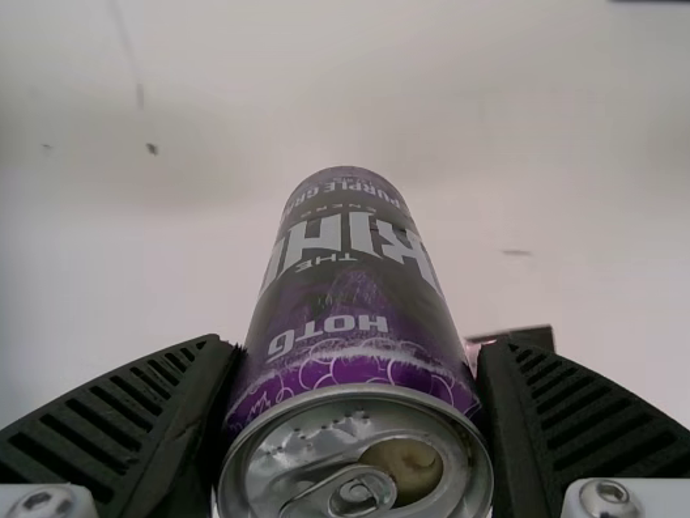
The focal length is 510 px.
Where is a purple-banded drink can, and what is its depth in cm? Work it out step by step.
Pixel: (358, 476)
Edges: (243, 365), (473, 386)
Span in the image = sqrt((473 - 243)^2 + (386 - 365)^2) = 231 px
Real span: about 4.8 cm
Distance = focal length * real span / span in the image = 510 * 4.8 / 231 = 10.6 cm
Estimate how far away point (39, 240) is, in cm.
30.1
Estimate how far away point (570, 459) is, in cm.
8.1
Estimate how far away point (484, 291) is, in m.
0.37
